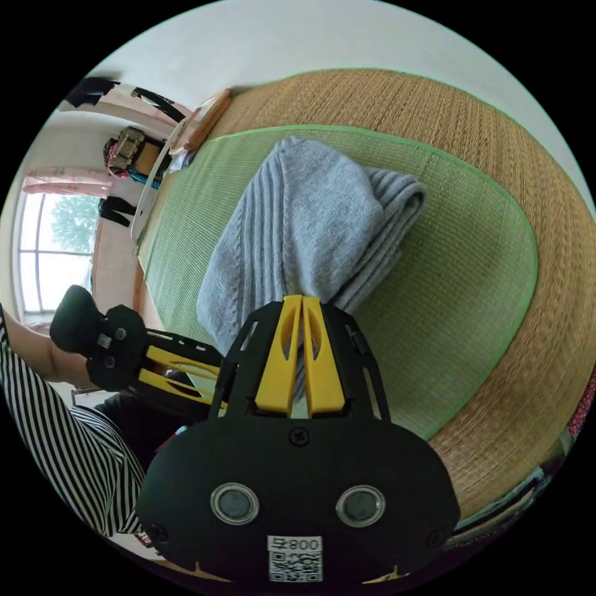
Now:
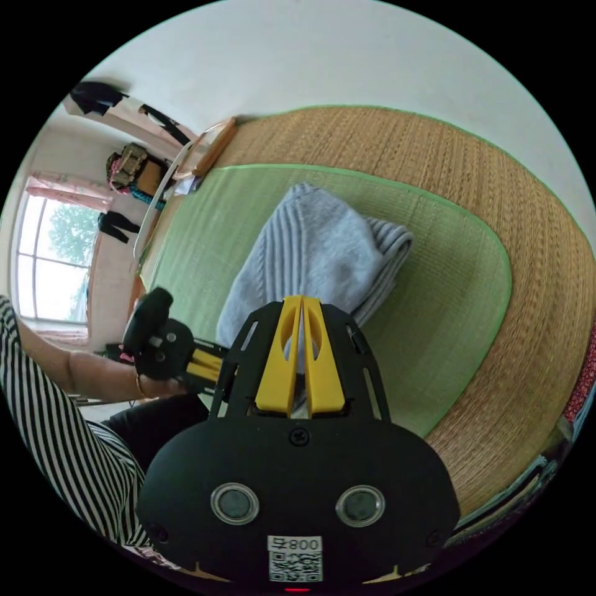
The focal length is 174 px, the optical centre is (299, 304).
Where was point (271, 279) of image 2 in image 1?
[250, 245]
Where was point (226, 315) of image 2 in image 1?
[204, 290]
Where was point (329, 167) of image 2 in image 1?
[326, 125]
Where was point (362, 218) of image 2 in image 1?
[358, 165]
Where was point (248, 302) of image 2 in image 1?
[223, 273]
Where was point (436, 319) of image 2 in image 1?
[451, 301]
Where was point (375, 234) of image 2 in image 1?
[375, 184]
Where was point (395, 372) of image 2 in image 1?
[397, 364]
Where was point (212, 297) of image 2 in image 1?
[200, 272]
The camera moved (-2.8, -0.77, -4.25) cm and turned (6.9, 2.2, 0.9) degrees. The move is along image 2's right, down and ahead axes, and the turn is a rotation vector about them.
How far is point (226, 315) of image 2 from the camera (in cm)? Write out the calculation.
In image 1: (204, 290)
Lens distortion: too large to triangulate
Depth ~ 26.6 cm
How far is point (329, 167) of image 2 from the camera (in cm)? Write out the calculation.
In image 1: (326, 125)
Lens distortion: too large to triangulate
Depth ~ 27.6 cm
